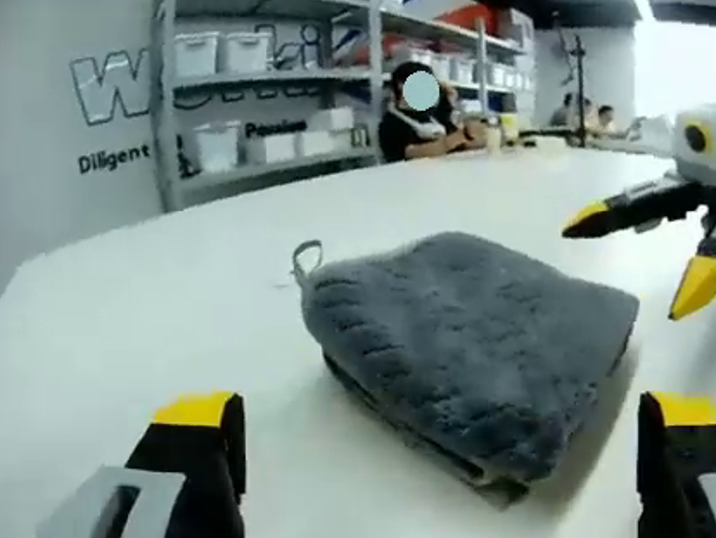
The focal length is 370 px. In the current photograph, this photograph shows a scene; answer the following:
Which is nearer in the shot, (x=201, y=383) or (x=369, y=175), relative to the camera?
(x=201, y=383)

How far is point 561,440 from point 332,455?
0.404 ft

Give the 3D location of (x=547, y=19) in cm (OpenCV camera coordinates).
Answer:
(287.9, -407.5, 436.5)

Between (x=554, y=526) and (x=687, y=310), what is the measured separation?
145mm

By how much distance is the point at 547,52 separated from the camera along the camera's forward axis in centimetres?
461.5

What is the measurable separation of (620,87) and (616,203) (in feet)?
20.25

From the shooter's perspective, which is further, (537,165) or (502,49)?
(502,49)

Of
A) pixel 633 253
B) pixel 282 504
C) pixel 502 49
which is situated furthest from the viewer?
pixel 502 49

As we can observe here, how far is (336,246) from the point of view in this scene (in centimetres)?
50.8

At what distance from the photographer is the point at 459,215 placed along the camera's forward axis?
59.2 cm

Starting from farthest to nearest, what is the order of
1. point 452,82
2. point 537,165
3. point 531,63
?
point 531,63, point 452,82, point 537,165

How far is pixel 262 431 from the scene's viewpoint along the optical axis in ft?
0.69

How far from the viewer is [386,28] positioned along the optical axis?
2.90 m

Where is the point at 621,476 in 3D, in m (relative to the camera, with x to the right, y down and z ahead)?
(0.128, 0.115, 0.132)

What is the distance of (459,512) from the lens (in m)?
0.14

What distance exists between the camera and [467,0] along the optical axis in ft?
12.40

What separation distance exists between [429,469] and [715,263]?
0.696 ft

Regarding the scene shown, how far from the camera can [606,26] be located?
395.4 centimetres

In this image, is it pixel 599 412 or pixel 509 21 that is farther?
pixel 509 21

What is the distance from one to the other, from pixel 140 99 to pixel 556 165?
96.58 inches

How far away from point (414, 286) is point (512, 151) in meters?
1.48

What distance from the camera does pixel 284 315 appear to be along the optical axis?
345 millimetres

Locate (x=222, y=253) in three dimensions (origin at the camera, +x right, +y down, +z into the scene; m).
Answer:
(-0.209, -0.020, 0.534)
